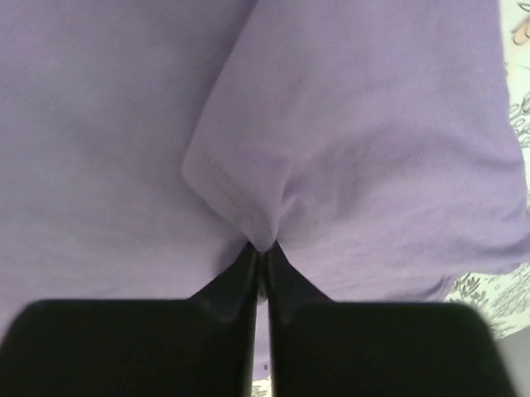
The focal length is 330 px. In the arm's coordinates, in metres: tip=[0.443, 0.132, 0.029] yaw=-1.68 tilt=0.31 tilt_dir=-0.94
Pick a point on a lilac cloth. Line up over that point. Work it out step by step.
Lilac cloth: pixel (352, 140)
Spot straight below the gripper: (258, 233)
Offset right in the picture ≈ 0.039 m
Offset up in the picture ≈ 0.045 m
Picture right, in the arm's axes = (cos(yaw), sin(yaw)) = (cos(-1.68), sin(-1.68)) = (-0.109, -0.994)
Picture up, in the arm's axes = (-sin(yaw), cos(yaw)) = (0.994, -0.109)
Move = offset right × picture right + offset up × picture up = 0.039 × (-0.109, -0.994) + 0.045 × (0.994, -0.109) = (0.040, -0.044) m
Goal = tip + move = (0.443, 0.132) + (0.040, -0.044) = (0.483, 0.088) m
Distance to move = √(0.040² + (-0.044)²) = 0.059 m
Already lined up (within 0.02 m)? 0.059 ≥ 0.02, so no
